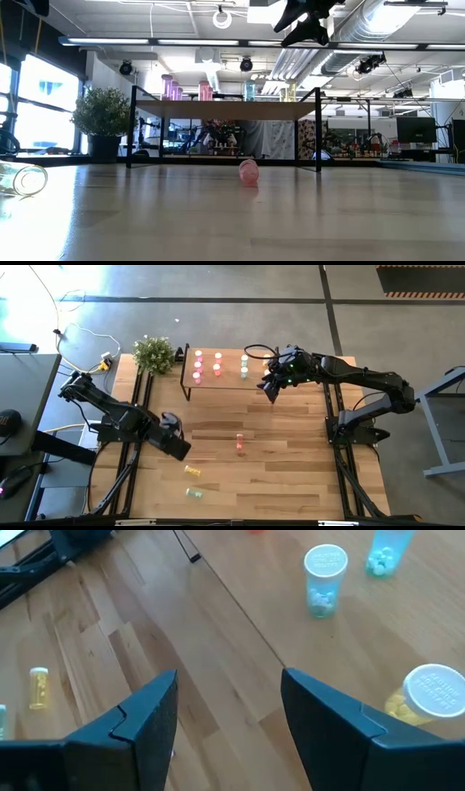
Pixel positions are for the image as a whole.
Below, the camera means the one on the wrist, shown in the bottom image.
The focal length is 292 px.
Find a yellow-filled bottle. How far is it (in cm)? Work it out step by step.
Pixel: (428, 695)
Opposite edges: (420, 666), (432, 720)
Apparent size = √((432 − 420)² + (720 − 666)²) = 55 px
True size ≈ 2.6 cm
Depth = focal length × true size / apparent size = 292 × 2.6 / 55 = 13.8 cm
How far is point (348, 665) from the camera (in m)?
0.21
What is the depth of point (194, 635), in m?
0.44
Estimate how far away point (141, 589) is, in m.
0.51
